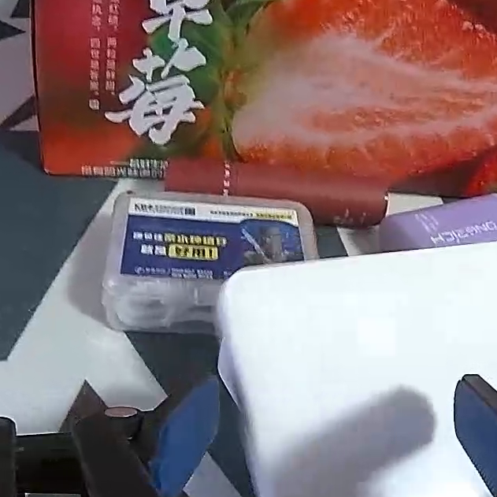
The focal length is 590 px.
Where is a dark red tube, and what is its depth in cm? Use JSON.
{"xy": [351, 202], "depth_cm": 26.6}
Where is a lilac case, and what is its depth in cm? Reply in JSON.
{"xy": [495, 216], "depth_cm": 27.1}
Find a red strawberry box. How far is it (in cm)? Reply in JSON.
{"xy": [224, 6], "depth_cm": 21.7}
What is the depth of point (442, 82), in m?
0.260
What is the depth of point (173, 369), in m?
0.197
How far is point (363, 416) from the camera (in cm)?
15.5
